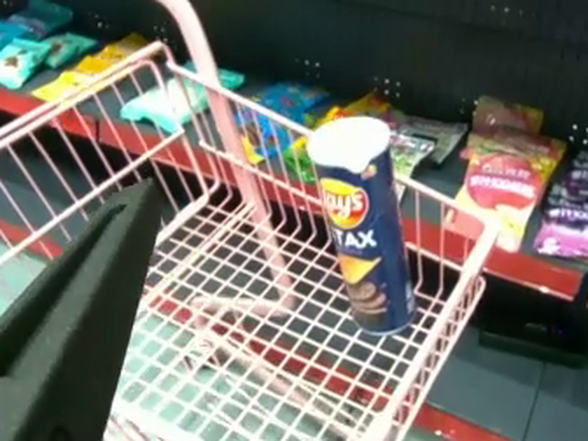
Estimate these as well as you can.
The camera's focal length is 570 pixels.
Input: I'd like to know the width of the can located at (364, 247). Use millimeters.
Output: approx. 58 millimeters
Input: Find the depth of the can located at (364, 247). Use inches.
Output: approx. 18.8 inches
